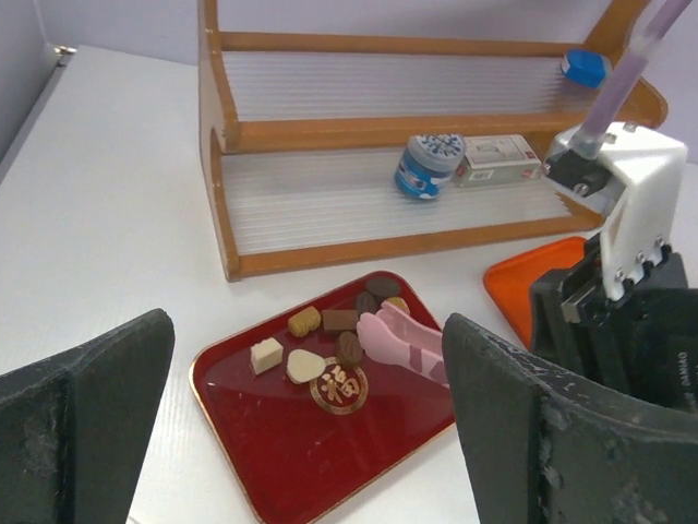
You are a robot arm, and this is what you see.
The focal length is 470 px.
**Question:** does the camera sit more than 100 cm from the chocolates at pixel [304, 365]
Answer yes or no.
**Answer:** no

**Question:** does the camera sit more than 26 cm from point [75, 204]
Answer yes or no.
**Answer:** yes

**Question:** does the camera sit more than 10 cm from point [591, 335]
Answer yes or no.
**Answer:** yes

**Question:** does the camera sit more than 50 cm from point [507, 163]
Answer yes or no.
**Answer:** yes

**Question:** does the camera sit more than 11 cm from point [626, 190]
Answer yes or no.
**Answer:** yes

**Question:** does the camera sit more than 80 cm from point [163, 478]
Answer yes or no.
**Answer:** no

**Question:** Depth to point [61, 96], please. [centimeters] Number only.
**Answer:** 55.9

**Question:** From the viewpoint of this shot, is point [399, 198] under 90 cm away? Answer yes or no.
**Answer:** yes

